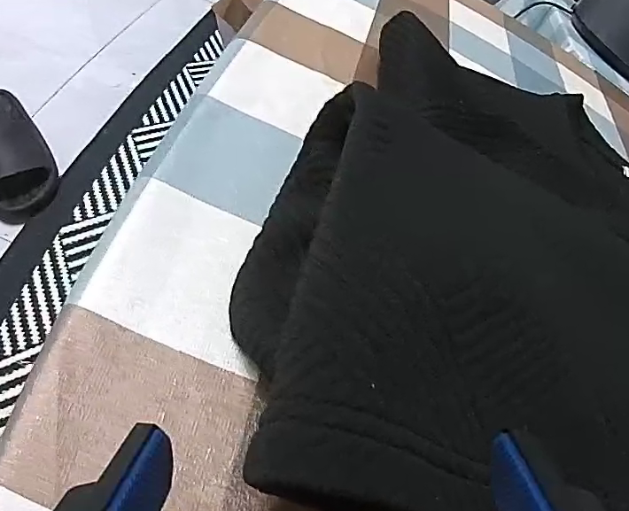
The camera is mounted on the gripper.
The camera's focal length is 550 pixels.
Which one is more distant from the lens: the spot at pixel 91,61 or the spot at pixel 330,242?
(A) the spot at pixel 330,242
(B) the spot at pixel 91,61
B

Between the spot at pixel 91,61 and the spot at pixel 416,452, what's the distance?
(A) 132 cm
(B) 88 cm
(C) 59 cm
A

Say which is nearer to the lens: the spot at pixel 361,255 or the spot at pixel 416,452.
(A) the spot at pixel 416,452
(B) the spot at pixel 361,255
A

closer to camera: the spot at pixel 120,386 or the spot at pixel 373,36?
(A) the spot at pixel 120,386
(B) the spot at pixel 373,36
A

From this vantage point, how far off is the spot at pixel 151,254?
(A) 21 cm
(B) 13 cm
A

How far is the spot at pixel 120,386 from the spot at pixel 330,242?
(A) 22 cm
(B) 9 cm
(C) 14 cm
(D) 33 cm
B

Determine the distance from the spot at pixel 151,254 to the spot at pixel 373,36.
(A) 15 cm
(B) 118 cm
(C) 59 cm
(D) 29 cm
D

